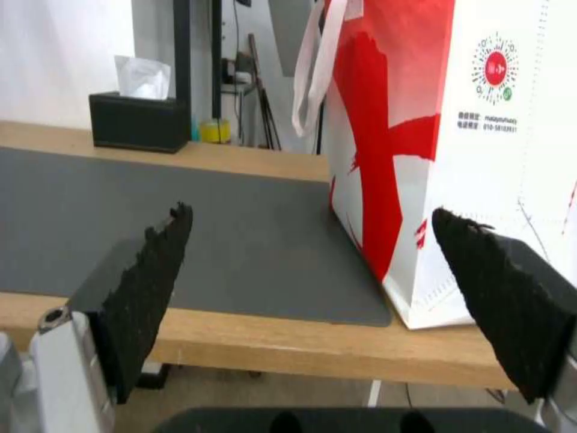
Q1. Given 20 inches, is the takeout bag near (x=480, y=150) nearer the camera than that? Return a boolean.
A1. true

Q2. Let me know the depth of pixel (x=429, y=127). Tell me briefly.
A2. Looks like 10.1 inches.

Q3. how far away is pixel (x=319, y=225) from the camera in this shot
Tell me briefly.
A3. 18.8 inches.

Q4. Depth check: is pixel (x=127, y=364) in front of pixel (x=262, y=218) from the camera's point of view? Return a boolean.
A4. true

